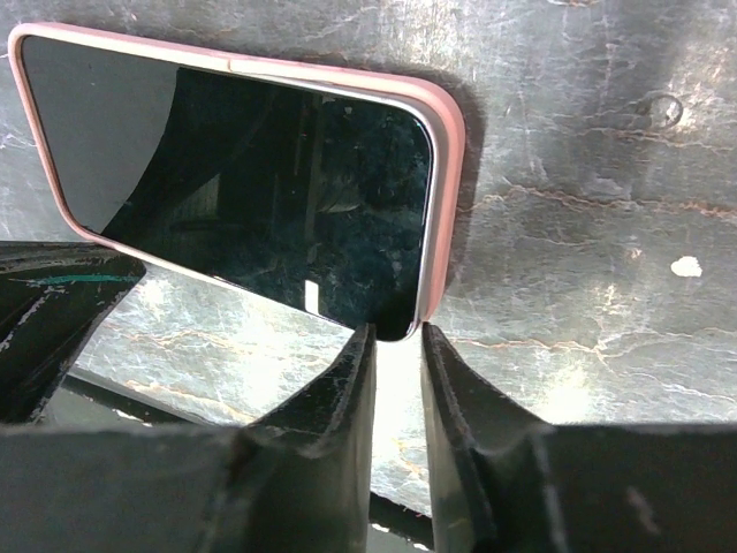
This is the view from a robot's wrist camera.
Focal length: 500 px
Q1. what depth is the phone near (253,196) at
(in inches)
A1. 6.1 in

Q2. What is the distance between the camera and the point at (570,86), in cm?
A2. 11.4 cm

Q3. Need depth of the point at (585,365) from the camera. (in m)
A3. 0.149 m

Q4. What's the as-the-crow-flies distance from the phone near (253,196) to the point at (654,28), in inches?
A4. 4.5 in

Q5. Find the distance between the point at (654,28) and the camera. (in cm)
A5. 10.1 cm

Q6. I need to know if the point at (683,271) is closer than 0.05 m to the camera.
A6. no

